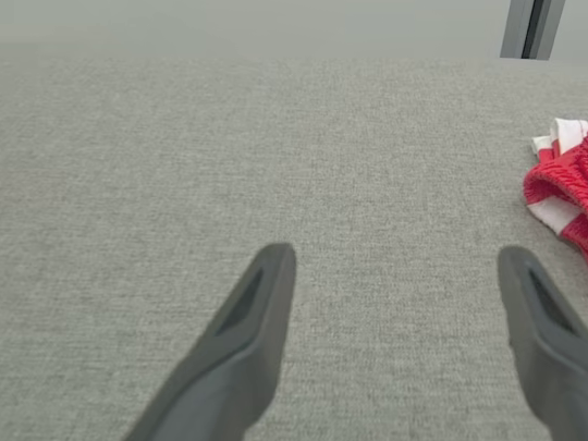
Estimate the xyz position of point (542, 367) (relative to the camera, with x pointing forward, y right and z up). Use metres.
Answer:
(0.075, 0.037, -0.022)

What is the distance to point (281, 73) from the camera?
36.1 centimetres

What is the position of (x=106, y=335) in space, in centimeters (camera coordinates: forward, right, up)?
(19.1, -6.0, -3.8)

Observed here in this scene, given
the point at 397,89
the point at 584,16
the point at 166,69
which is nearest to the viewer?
the point at 397,89

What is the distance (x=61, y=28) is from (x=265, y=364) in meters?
0.748

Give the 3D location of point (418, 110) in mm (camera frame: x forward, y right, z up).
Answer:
(302, 72, 64)

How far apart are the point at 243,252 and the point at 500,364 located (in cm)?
10.5

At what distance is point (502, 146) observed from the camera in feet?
0.862

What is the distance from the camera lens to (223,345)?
83 mm

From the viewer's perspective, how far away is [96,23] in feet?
2.358

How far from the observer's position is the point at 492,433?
0.149 metres

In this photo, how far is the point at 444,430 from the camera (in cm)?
15.1

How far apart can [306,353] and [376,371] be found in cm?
2.4

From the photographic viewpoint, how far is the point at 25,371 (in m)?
0.184

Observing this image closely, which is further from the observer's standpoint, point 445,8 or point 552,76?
point 445,8

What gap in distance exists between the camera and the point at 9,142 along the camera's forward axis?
0.977 feet

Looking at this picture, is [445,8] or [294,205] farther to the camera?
[445,8]

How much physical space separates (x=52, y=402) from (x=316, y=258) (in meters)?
0.095

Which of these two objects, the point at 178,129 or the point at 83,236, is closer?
the point at 83,236

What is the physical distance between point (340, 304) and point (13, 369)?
0.340 feet

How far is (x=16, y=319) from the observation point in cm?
20.0

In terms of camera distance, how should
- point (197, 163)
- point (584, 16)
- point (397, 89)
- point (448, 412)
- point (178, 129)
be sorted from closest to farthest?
point (448, 412) → point (197, 163) → point (178, 129) → point (397, 89) → point (584, 16)

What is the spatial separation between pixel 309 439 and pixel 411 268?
74 mm
